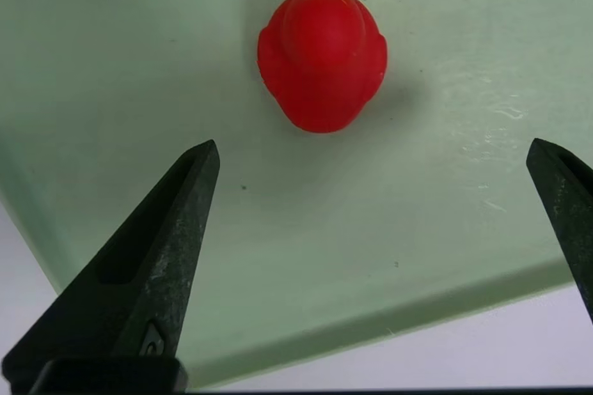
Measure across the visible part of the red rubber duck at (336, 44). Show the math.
True span ≈ 4.5 cm
Edge pixels: (275, 98), (371, 15)
Span in pixels = √((371 - 275)² + (98 - 15)²) = 127 px
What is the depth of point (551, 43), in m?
0.17
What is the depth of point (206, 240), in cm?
18.5
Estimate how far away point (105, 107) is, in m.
0.17
